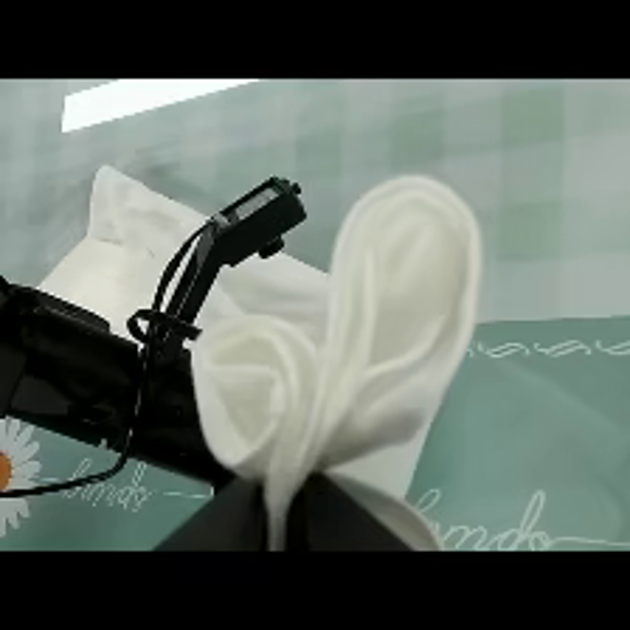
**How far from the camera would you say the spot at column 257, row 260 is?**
Approx. 52.0cm

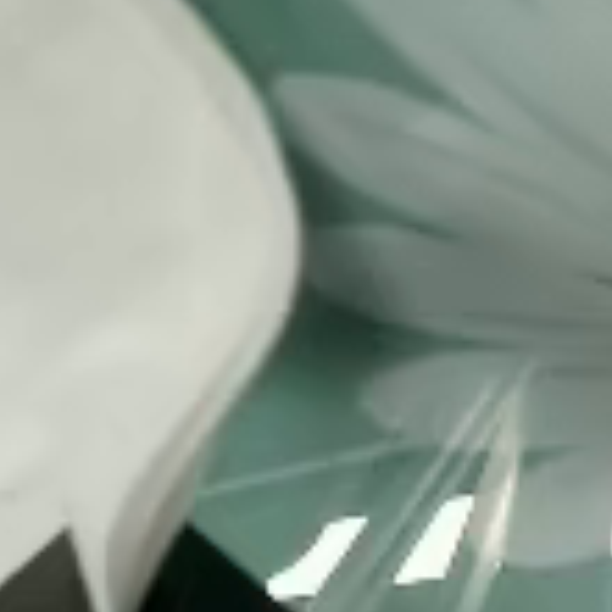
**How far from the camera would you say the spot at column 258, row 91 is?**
Approx. 16.4cm

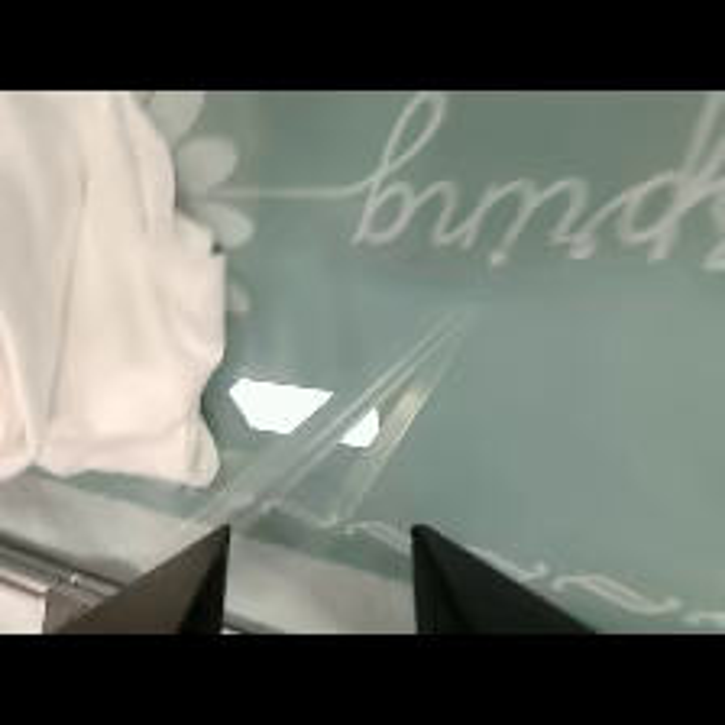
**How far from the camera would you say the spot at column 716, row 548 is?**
Approx. 19.8cm

